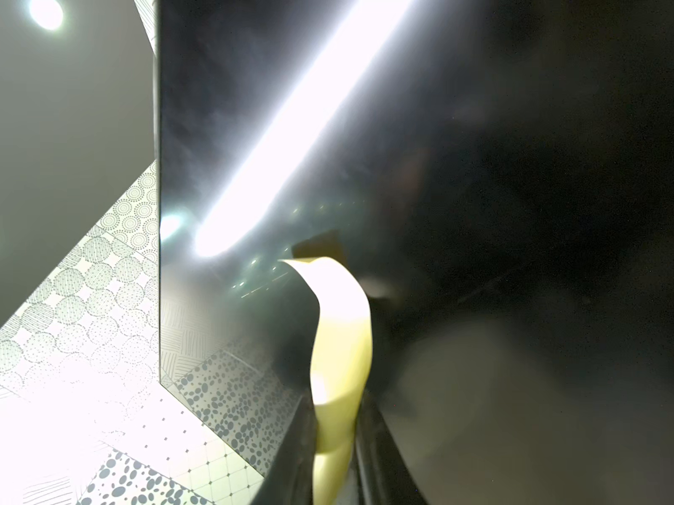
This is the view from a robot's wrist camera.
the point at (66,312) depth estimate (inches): 26.1
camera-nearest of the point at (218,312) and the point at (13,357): point at (218,312)
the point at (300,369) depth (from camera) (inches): 5.4
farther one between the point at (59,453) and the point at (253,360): point at (59,453)
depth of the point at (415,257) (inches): 2.8
